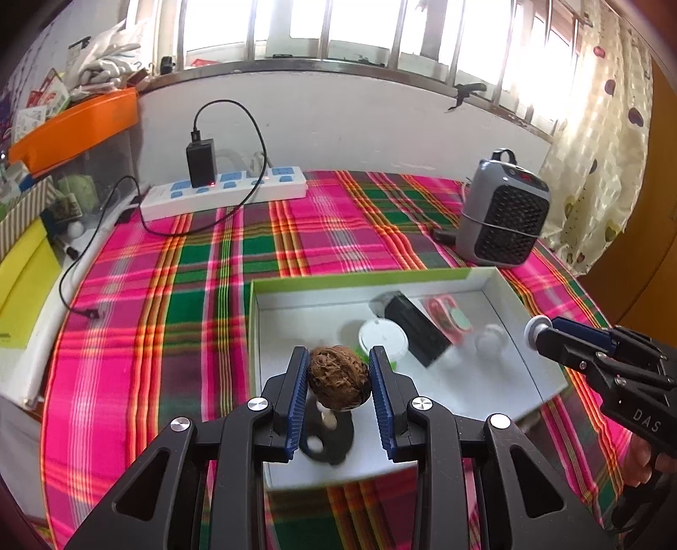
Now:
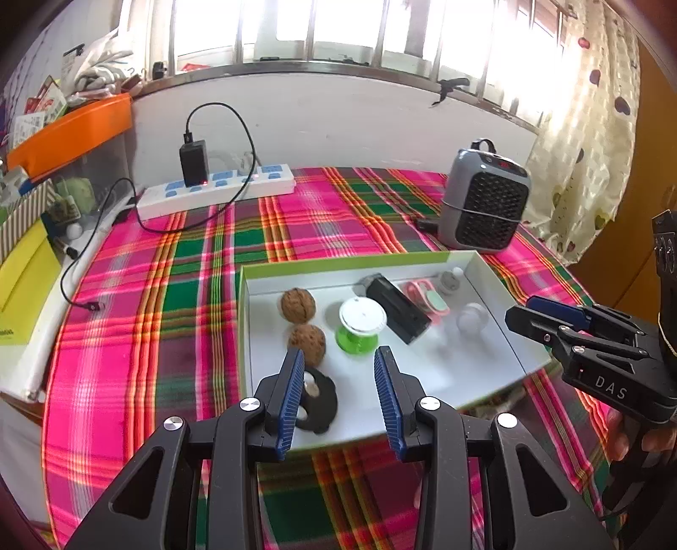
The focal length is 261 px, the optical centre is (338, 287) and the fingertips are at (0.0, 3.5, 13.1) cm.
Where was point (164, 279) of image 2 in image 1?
[168, 287]
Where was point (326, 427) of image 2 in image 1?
[342, 458]
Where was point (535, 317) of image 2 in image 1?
[570, 342]
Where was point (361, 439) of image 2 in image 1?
[379, 474]
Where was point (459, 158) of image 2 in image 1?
[481, 169]
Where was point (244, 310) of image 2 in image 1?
[254, 327]
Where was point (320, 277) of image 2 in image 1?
[336, 293]
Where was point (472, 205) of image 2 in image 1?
[493, 219]
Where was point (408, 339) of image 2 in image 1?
[427, 362]
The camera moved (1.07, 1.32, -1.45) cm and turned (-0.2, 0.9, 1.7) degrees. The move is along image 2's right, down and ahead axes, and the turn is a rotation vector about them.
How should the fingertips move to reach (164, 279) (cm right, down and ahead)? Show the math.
Same point in image 1: (168, 287)
Lens distortion: too large to triangulate
Depth ~ 23.1 cm
Right of the camera ~ -18.3 cm
Down from the camera ~ -0.9 cm
From the fingertips = (right, down, depth) - fingertips = (-18.3, -0.9, 23.1) - (0.0, 3.5, 13.1) = (-18.3, -4.4, 10.0) cm
Between the fingers? no
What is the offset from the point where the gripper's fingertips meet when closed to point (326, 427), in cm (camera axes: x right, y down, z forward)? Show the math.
Same point in image 1: (342, 458)
Lens distortion: too large to triangulate
Depth ~ 14.3 cm
Right of the camera ~ -0.8 cm
Down from the camera ~ 8.5 cm
From the fingertips = (right, down, depth) - fingertips = (-0.8, 8.5, 14.3) - (0.0, 3.5, 13.1) = (-0.8, 5.0, 1.2) cm
Between the fingers? no
